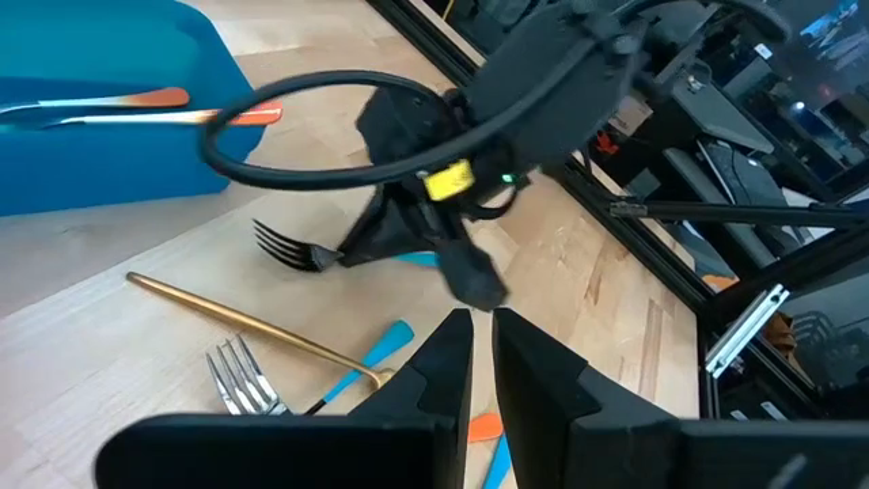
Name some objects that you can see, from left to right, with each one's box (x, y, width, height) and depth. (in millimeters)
1. orange handled utensil: [0, 87, 190, 27], 329 mm
2. blue plastic bin: [0, 1, 265, 215], 286 mm
3. orange handled utensil: [42, 101, 240, 27], 282 mm
4. silver fork: [206, 336, 86, 80], 247 mm
5. blue handled utensil: [306, 321, 108, 95], 324 mm

